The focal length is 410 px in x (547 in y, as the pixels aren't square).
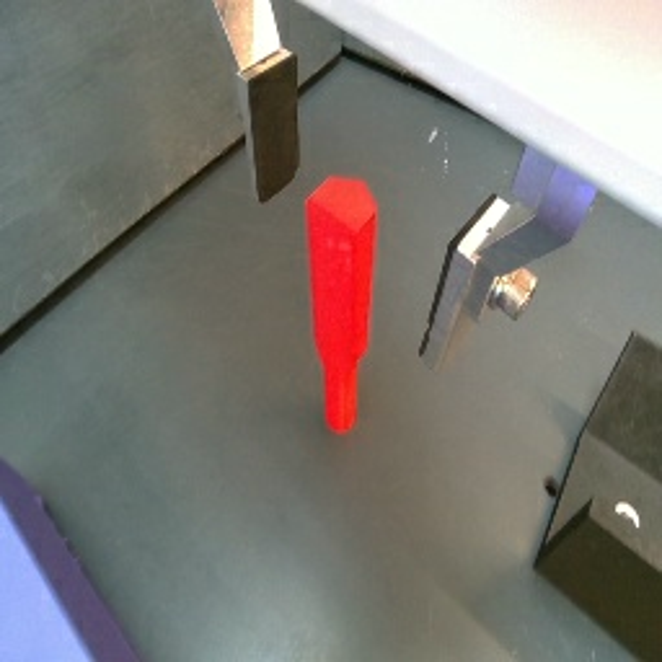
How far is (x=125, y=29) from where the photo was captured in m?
0.269

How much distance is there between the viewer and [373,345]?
0.226 m

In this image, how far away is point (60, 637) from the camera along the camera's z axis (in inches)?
4.48

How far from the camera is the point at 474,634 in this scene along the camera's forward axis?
0.518ft

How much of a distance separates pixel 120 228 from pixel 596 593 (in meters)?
0.290

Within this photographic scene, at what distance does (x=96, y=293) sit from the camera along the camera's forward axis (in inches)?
9.93

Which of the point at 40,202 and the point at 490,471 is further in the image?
the point at 40,202

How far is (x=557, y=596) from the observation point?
0.536 ft

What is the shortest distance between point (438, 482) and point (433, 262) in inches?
4.34

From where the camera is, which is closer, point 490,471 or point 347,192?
point 347,192

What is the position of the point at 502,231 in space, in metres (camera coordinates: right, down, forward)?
(0.045, -0.019, 0.102)

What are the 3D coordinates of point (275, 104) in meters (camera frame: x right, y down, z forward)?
(-0.015, -0.055, 0.128)

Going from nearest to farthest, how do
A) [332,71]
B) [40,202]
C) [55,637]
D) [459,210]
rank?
[55,637], [40,202], [459,210], [332,71]

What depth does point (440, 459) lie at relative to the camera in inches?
7.60

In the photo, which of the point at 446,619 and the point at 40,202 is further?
the point at 40,202

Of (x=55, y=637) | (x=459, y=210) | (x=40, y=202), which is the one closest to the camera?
(x=55, y=637)

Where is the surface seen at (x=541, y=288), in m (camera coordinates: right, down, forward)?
(0.132, -0.021, 0.242)

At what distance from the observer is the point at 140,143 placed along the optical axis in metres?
0.274

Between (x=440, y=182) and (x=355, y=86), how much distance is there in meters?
0.123

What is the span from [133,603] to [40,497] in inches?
2.42

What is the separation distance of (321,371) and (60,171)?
18.6cm

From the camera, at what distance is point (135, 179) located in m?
0.271

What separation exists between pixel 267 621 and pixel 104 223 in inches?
8.19
